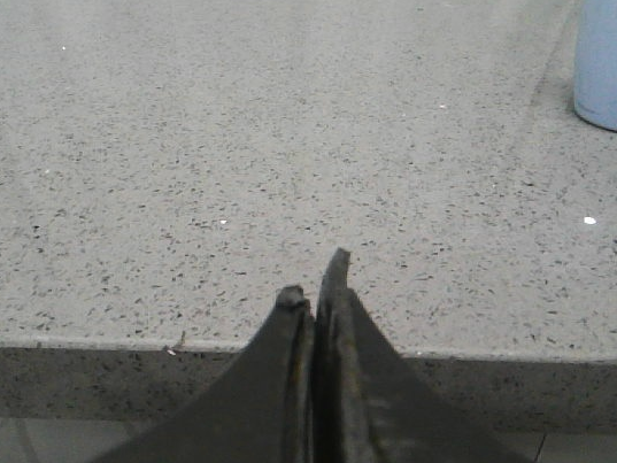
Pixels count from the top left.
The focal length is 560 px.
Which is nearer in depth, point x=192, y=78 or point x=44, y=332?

point x=44, y=332

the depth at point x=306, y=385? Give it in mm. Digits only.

97

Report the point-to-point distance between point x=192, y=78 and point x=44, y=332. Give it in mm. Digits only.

240

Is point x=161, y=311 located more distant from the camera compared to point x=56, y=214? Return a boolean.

false

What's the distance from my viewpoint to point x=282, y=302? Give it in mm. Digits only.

113

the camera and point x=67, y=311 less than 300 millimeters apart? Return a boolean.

true

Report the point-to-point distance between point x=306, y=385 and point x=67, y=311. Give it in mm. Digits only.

132

